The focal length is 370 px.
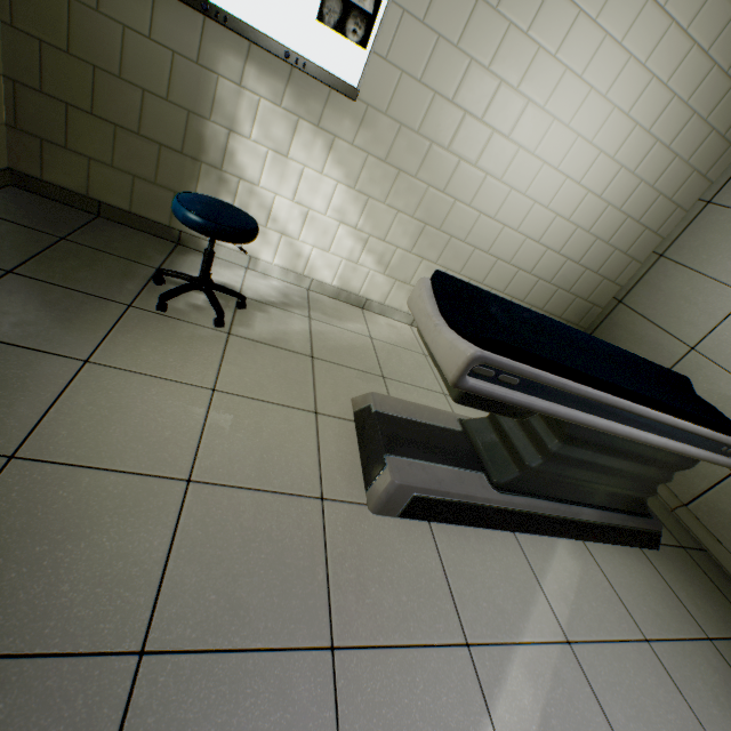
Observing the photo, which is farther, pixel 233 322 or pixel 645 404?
pixel 233 322

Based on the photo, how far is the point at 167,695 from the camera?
85 cm

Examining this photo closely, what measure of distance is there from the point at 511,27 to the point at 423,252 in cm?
145

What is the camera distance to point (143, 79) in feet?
7.02

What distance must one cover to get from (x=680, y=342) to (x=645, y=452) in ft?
5.67

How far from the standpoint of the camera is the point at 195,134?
7.64 ft

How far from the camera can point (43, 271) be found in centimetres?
182

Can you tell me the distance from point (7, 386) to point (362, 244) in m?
2.29

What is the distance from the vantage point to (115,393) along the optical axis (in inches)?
56.8

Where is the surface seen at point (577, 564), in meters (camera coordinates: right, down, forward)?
(1.05, 0.99, 1.81)

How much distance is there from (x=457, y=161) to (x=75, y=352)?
2.62 m

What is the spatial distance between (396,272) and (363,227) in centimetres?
47

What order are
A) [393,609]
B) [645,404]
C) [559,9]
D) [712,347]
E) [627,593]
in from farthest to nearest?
[712,347]
[559,9]
[627,593]
[645,404]
[393,609]

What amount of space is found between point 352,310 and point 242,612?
7.85 feet

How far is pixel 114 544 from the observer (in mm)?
1044

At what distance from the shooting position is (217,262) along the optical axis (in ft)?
8.96

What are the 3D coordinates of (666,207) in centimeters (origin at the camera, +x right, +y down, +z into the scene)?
(257, -135, 312)

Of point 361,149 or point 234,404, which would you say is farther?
point 361,149

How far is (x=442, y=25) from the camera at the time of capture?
2.20m

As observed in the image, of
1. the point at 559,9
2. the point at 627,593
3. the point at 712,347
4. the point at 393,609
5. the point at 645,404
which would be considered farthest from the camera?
the point at 712,347

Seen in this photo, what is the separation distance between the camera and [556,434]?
1.73m

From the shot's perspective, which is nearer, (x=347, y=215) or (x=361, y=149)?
(x=361, y=149)

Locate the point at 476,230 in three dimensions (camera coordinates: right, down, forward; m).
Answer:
(0.91, -1.11, 2.99)
